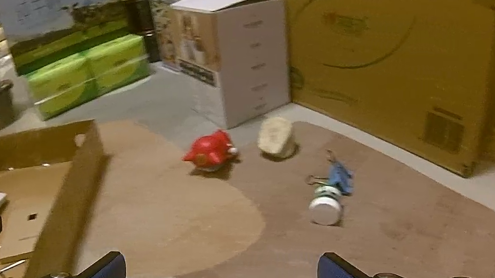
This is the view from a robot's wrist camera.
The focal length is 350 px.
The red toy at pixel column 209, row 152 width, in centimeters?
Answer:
approximately 6.0 cm
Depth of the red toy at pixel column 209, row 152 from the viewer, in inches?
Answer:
approximately 16.4 in
